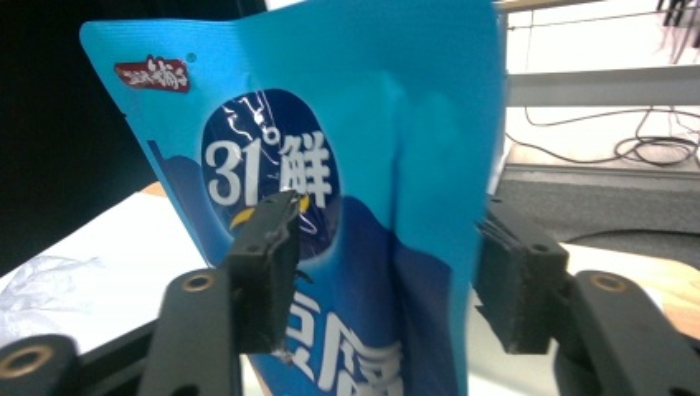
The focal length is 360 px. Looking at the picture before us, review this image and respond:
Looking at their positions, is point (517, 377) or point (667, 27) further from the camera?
point (667, 27)

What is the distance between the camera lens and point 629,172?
4.699 feet

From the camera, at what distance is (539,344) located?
7.6cm

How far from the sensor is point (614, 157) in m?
1.529

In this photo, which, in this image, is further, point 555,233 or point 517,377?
point 555,233

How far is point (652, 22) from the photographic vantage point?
1364 mm

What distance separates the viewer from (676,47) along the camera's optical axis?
4.511 ft

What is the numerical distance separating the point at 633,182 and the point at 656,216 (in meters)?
0.210

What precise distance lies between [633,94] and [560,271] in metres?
1.718

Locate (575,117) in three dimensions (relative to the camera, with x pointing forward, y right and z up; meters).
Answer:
(1.869, 1.185, 0.419)

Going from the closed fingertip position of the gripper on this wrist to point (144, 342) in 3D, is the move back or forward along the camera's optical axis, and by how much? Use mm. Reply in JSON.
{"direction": "back", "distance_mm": 46}

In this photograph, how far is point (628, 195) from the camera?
1.325 metres

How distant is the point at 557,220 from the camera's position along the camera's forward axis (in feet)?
4.198

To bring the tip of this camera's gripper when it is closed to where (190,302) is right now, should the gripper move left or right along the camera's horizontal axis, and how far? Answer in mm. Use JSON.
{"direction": "left", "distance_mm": 37}

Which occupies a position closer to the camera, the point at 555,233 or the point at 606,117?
the point at 555,233

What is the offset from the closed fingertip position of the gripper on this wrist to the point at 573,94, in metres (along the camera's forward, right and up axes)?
(1.310, 0.887, 0.418)

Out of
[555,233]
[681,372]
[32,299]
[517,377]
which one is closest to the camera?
[681,372]

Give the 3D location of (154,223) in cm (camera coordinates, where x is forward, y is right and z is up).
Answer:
(52.7, -28.8, -3.8)

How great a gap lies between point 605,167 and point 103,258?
1734 mm

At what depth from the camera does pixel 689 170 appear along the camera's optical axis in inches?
54.35

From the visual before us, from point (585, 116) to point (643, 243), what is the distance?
0.957m

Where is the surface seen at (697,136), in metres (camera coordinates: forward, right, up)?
(1.544, 1.505, 0.267)

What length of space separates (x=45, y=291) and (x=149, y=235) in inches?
6.16

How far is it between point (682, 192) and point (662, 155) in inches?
10.26

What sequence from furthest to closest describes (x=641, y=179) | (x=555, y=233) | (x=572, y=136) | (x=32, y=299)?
(x=572, y=136) > (x=641, y=179) > (x=555, y=233) > (x=32, y=299)

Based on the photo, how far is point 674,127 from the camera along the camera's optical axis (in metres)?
1.630

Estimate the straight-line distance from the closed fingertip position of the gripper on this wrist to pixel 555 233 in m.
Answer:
1.329
